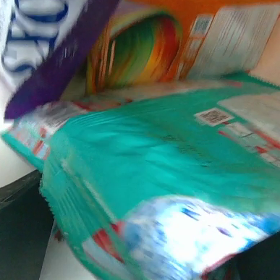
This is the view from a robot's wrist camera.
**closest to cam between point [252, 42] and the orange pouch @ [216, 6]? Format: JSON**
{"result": "orange pouch @ [216, 6]"}

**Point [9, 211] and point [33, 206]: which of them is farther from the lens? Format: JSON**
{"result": "point [33, 206]"}

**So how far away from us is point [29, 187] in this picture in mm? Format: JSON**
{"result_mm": 111}

